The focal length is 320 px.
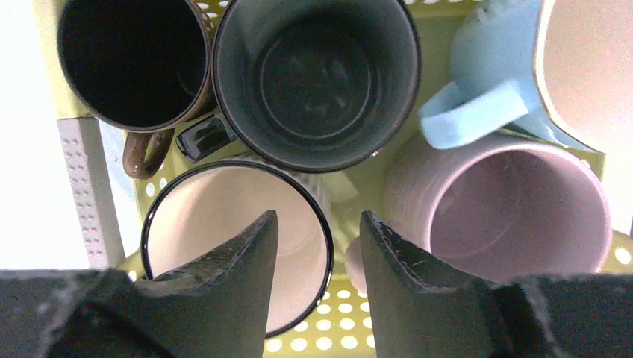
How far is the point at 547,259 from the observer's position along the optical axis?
189mm

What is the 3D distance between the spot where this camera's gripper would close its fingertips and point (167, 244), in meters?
0.079

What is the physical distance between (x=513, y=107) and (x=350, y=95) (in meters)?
0.110

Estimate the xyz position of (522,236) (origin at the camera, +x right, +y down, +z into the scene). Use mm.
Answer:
(137, 38, 214)

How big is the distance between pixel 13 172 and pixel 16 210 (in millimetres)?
30

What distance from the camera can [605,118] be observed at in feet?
0.487

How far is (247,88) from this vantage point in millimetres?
190

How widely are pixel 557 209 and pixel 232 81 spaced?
0.196 m

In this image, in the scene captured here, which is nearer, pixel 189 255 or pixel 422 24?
pixel 189 255

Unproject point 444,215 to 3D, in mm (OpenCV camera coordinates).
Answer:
(92, 25, 234)

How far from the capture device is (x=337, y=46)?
0.687 feet

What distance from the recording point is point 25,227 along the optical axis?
24.8 cm

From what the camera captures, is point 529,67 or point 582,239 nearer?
point 529,67

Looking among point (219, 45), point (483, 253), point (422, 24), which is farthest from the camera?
point (483, 253)

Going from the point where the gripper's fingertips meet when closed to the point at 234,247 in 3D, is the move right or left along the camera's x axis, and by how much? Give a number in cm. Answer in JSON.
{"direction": "left", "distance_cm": 2.5}

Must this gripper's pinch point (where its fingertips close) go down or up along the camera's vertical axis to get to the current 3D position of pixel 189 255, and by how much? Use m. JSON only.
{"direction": "down", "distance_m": 0.023}

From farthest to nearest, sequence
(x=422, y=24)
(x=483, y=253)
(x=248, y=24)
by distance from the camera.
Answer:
(x=483, y=253) → (x=422, y=24) → (x=248, y=24)

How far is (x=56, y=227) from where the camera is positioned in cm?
24.7

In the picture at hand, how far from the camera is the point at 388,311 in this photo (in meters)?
0.082

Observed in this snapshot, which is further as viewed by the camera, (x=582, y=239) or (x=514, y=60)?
(x=582, y=239)

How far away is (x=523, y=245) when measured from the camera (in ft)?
0.690

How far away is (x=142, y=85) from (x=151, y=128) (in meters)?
0.045

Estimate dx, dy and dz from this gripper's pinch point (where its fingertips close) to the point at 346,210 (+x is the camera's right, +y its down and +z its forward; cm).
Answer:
(2.1, 0.5, 8.8)

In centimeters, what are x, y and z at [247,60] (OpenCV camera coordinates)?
(-4.1, -6.9, 18.4)

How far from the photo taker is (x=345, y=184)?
234 mm

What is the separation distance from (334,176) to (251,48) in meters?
0.101

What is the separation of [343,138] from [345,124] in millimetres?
13
